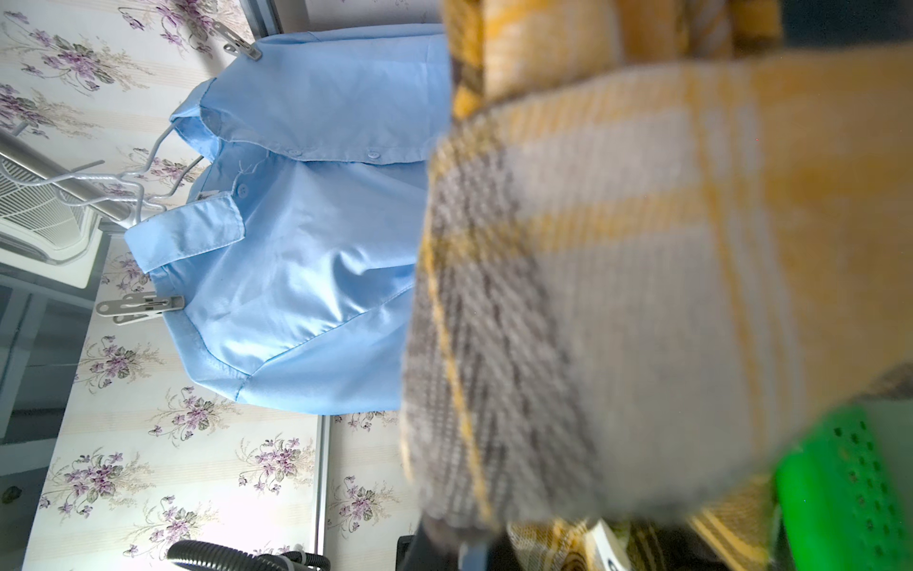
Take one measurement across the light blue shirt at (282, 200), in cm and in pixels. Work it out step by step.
Real size ≈ 39.9 cm
Edge pixels: (247, 402), (312, 33)
Size in pixels = √((312 − 247)² + (402 − 33)²) = 375 px
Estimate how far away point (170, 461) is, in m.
0.730
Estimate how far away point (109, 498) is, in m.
0.690
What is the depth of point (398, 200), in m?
0.326
